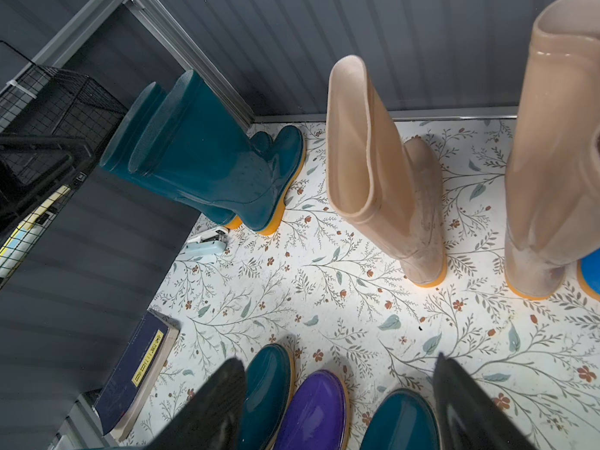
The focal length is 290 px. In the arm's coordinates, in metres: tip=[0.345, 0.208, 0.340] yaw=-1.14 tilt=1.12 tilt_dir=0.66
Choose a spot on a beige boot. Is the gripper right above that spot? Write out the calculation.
Beige boot: pixel (383, 173)
Spot straight below the gripper: (459, 412)
Error right in the picture ≈ 0.001 m
Error up in the picture ≈ 0.132 m
Picture right, in the arm's axes = (cos(yaw), sin(yaw)) = (cos(-1.14), sin(-1.14)) = (0.418, -0.909)
Picture up, in the arm's axes = (-sin(yaw), cos(yaw)) = (0.909, 0.418)
Move = error right × picture right + error up × picture up = 0.001 × (0.418, -0.909) + 0.132 × (0.909, 0.418) = (0.120, 0.054) m
Target = tip + move = (0.345, 0.208) + (0.120, 0.054) = (0.465, 0.262) m
Length of the move = √(0.120² + 0.054²) = 0.132 m
Lined up (within 0.02 m)? 0.132 ≥ 0.02, so no
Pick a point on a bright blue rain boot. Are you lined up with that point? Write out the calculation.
Bright blue rain boot: pixel (196, 152)
Spot straight below the gripper: (459, 412)
Error right in the picture ≈ -0.284 m
Error up in the picture ≈ 0.294 m
Picture right, in the arm's axes = (cos(yaw), sin(yaw)) = (cos(-1.14), sin(-1.14)) = (0.418, -0.909)
Picture up, in the arm's axes = (-sin(yaw), cos(yaw)) = (0.909, 0.418)
Move = error right × picture right + error up × picture up = -0.284 × (0.418, -0.909) + 0.294 × (0.909, 0.418) = (0.149, 0.381) m
Target = tip + move = (0.345, 0.208) + (0.149, 0.381) = (0.494, 0.589) m
Length of the move = √(0.149² + 0.381²) = 0.409 m
Lined up (within 0.02 m)? 0.409 ≥ 0.02, so no
